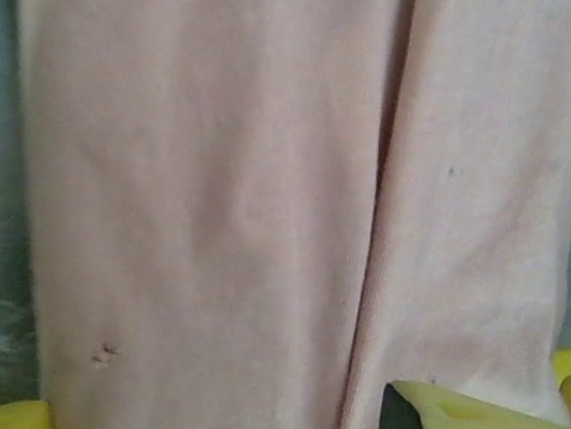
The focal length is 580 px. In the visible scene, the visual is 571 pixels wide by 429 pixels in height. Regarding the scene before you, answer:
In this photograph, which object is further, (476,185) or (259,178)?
(476,185)

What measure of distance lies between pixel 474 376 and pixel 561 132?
3.13 inches

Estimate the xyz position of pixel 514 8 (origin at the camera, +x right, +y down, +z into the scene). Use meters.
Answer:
(0.061, -0.056, 0.163)

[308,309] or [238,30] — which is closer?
[238,30]

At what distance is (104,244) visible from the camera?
3.76 inches

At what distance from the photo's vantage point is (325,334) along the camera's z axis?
0.460 ft

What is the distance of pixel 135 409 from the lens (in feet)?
0.34

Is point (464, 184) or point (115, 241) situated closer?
point (115, 241)

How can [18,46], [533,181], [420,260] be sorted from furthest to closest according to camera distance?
[533,181] > [420,260] > [18,46]

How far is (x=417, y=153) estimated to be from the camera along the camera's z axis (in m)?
0.14

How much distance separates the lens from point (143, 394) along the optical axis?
0.348 ft

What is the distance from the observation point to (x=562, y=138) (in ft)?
0.63

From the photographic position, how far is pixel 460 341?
17.4 cm

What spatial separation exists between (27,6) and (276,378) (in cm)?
9.1

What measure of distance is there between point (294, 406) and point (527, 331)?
0.09 m

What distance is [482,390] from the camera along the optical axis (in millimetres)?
183

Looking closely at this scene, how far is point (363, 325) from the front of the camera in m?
0.15

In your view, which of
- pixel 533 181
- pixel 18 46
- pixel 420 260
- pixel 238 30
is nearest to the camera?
pixel 18 46

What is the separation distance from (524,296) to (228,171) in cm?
11.7

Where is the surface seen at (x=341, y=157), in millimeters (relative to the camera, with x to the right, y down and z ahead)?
(12, -12, 129)

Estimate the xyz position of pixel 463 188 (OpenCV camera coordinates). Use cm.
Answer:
(4.8, -0.7, 16.4)

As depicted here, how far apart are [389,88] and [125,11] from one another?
0.07m

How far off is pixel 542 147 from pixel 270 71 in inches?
4.25
